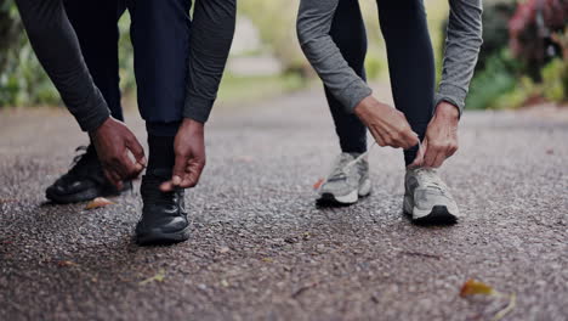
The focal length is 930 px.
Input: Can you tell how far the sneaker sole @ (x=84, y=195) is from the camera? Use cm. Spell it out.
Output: two hundred seventy-six centimetres
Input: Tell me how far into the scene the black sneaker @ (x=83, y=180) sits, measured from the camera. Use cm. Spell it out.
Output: two hundred seventy-eight centimetres
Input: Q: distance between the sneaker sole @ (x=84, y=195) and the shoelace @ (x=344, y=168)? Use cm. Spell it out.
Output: seventy-eight centimetres
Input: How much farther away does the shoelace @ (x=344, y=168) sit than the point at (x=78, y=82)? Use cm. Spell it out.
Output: forty-one centimetres
